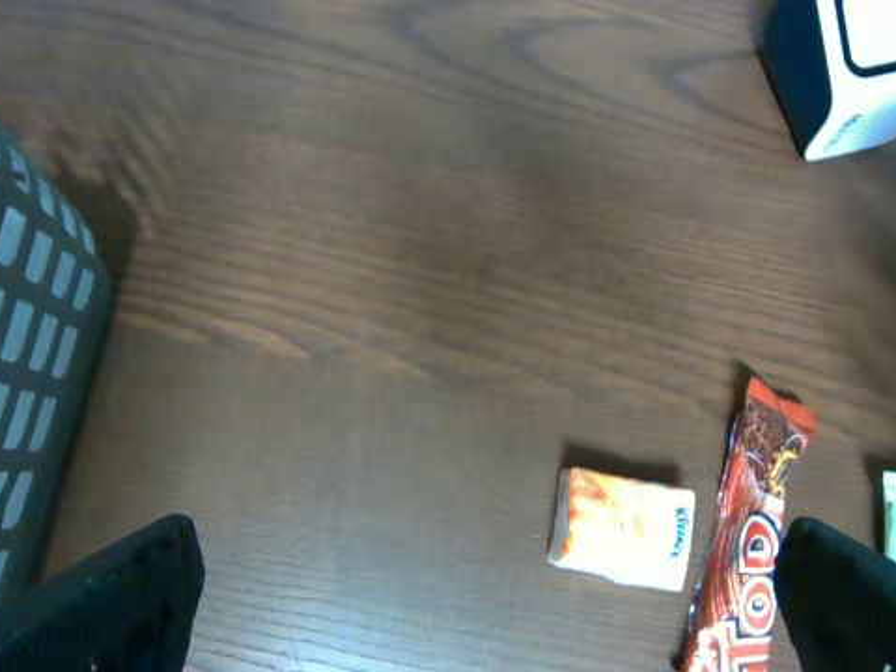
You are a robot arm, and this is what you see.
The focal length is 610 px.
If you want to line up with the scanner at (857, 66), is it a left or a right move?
Right.
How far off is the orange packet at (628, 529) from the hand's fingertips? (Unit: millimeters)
Approx. 255 mm.
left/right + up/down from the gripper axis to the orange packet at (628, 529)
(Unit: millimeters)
Right by 78 mm, then down by 165 mm.
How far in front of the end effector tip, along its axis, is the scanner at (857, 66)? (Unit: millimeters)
Approx. 339 mm.
